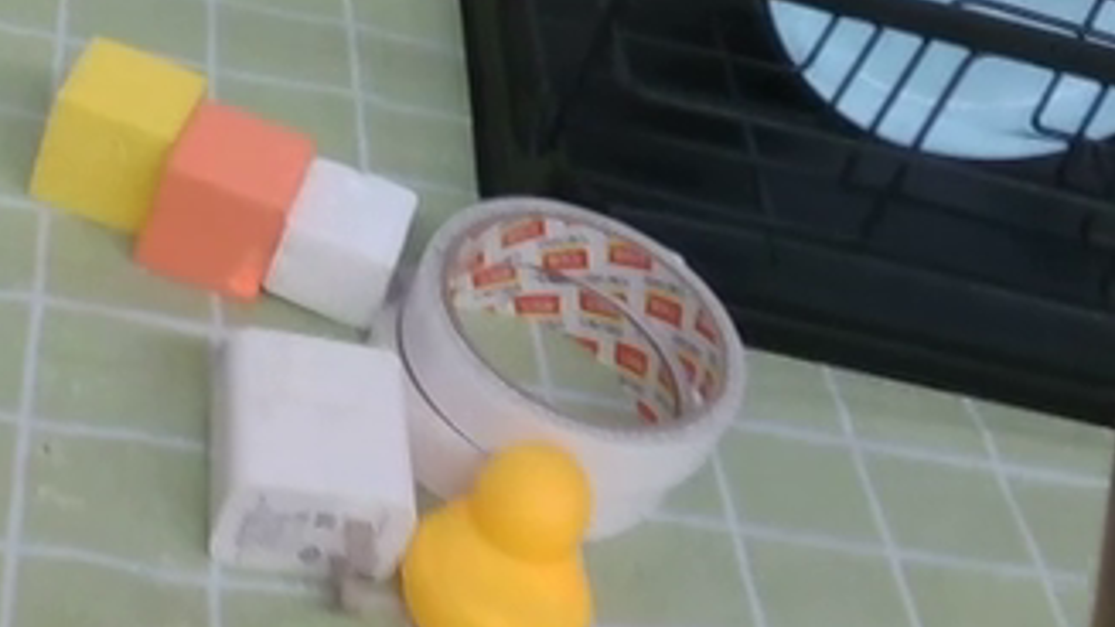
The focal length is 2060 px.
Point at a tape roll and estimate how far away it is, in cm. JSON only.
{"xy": [574, 270], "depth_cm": 59.7}
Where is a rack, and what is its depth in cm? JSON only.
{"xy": [598, 63], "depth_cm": 60.6}
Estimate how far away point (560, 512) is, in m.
0.491
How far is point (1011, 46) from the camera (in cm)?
58.3
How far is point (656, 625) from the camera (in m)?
0.524
